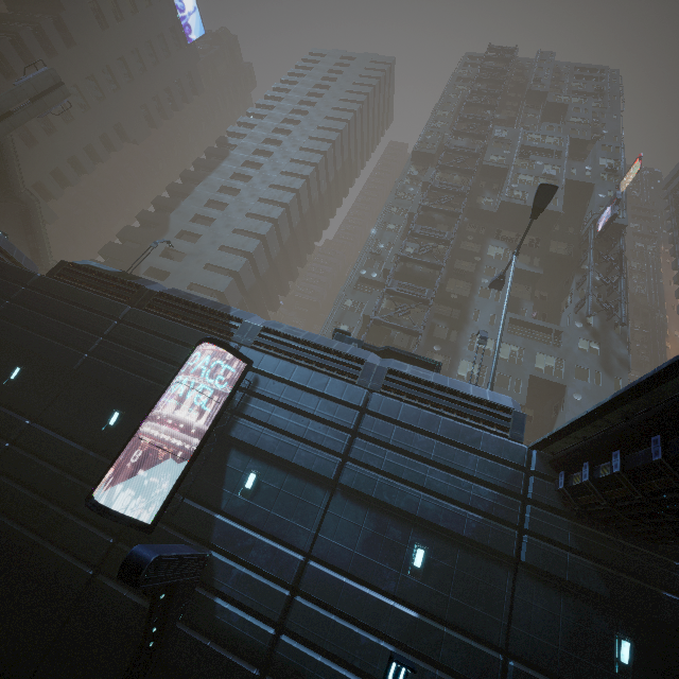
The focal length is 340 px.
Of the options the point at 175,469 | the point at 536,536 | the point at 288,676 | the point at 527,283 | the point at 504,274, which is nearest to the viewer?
the point at 288,676

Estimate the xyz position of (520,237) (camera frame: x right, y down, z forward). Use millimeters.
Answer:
(19980, -11309, 37500)

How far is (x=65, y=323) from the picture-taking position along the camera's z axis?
16.0 meters

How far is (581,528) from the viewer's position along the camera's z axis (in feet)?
34.8

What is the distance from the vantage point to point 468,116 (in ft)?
153

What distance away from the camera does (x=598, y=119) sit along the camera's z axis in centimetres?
4900

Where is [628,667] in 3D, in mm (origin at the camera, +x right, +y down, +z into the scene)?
(7731, 8780, 9078)

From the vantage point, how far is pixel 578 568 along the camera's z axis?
33.1 feet

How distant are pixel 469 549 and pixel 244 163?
51207mm

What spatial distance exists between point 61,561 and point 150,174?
289ft

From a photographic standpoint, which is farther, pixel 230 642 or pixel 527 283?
pixel 527 283

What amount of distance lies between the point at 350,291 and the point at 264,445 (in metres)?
23.9

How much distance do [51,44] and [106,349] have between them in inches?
1981

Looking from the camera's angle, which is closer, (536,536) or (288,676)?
(288,676)

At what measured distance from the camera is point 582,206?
126ft

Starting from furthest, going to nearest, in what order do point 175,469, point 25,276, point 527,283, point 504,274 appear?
point 527,283, point 504,274, point 25,276, point 175,469

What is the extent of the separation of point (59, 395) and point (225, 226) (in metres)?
30.6

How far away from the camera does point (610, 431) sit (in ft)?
29.0

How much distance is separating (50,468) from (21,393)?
4154 mm

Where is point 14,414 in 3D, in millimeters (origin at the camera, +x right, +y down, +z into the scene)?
(-12968, 2983, 13539)

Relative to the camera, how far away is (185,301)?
16.7 meters

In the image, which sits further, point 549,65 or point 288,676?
point 549,65

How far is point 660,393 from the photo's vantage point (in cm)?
761
